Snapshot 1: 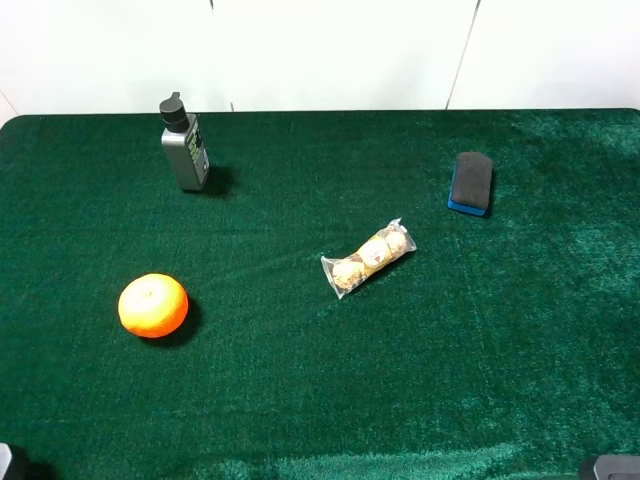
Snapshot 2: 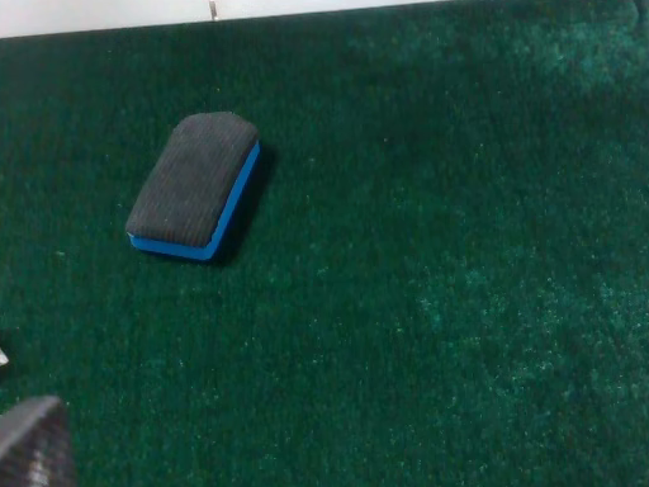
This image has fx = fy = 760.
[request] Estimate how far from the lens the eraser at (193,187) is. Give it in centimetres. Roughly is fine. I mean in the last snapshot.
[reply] 49 centimetres.
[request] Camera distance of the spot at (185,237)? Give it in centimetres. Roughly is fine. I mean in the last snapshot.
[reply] 46 centimetres.
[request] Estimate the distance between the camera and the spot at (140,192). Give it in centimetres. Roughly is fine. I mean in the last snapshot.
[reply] 49 centimetres.
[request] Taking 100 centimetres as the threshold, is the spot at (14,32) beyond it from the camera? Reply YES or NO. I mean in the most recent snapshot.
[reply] NO.
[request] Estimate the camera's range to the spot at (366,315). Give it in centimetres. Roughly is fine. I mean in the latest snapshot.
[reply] 45 centimetres.
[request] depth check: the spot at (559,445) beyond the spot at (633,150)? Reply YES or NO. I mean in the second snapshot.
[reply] NO.
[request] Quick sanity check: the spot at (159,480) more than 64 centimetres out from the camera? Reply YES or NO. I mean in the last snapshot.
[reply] NO.
